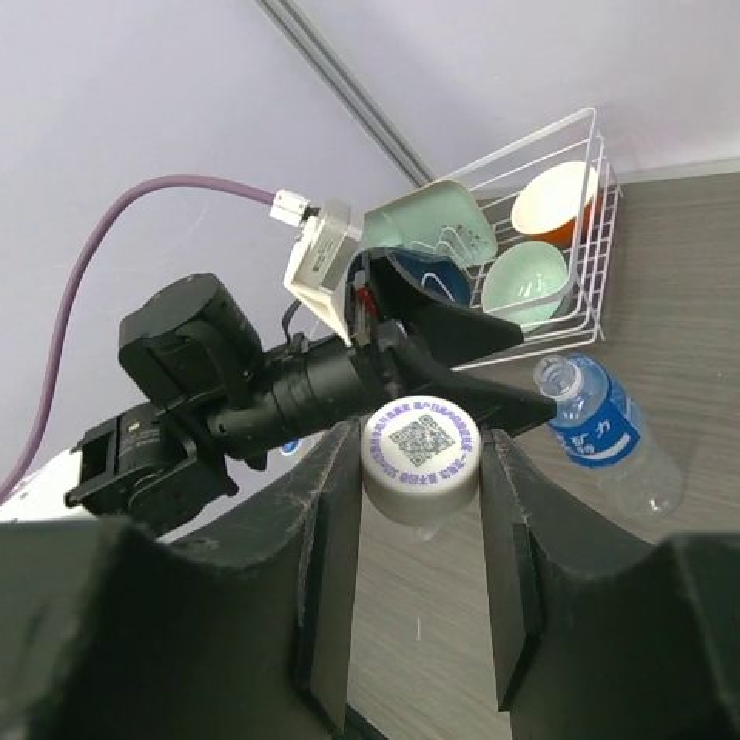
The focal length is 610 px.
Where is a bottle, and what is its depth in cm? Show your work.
Pixel: (598, 424)
Edge pixels: (572, 459), (639, 412)
Size in pixels = sqrt((639 - 572)**2 + (459 - 412)**2) = 82 px
Real size ~ 6.1 cm
Distance from the camera = focal length * real size / size in pixels = 610 * 6.1 / 82 = 45.4 cm
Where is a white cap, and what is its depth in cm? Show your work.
Pixel: (421, 440)
Edge pixels: (420, 396), (420, 526)
Size in pixels = 526 - 396 = 130 px
Real size ~ 3.1 cm
Distance from the camera = focal length * real size / size in pixels = 610 * 3.1 / 130 = 14.5 cm
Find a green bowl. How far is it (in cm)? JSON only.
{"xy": [531, 270], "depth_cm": 68.7}
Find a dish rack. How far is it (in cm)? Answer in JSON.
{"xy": [497, 178], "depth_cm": 86.0}
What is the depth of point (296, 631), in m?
0.076
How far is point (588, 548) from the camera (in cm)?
7.6
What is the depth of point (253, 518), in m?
0.088
